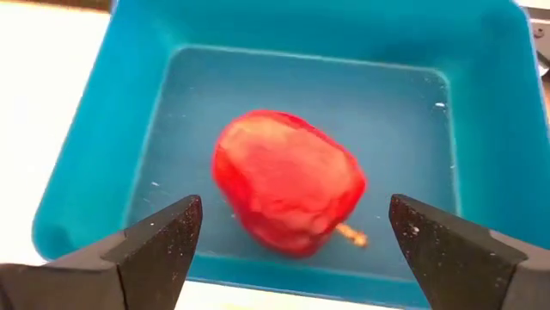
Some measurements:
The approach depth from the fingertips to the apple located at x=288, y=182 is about 3.4 cm.
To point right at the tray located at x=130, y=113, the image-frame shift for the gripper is up.
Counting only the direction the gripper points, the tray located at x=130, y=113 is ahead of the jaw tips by 11.1 cm.
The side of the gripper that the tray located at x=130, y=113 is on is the left.
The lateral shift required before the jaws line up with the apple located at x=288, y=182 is 0.3 cm left.
